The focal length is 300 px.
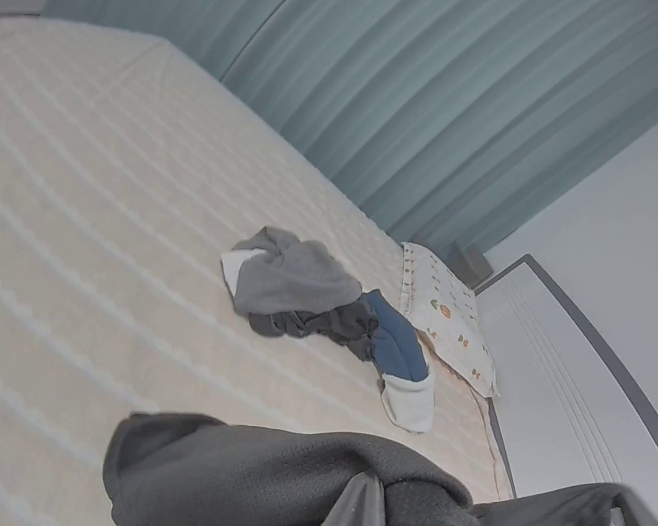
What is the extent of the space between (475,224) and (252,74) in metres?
1.439

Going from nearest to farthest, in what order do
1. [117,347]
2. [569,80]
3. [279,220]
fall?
[117,347] < [279,220] < [569,80]

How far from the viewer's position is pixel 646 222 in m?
0.786

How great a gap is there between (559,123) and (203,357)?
5.975 feet

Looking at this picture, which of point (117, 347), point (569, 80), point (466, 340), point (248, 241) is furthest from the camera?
point (569, 80)

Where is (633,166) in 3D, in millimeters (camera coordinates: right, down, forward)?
(1479, -591, 1033)

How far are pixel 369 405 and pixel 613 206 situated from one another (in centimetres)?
142.1

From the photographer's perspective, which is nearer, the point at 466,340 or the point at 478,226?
the point at 466,340

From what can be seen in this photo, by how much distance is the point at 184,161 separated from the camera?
0.645 m

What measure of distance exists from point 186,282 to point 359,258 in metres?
0.591

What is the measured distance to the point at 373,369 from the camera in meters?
0.590

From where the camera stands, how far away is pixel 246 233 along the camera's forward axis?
624 mm

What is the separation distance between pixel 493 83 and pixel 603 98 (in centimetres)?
64.5

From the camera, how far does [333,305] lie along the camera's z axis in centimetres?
50.7

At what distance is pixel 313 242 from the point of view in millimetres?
546

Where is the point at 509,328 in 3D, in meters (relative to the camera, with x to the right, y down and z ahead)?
(0.706, 0.238, 1.023)

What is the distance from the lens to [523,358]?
2.818 feet

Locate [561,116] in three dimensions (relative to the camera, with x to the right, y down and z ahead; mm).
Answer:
(1146, -834, 1225)

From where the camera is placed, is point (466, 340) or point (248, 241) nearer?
point (248, 241)

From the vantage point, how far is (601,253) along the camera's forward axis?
0.895m

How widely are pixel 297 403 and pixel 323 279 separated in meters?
0.200

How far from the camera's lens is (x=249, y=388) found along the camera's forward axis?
37.6 cm
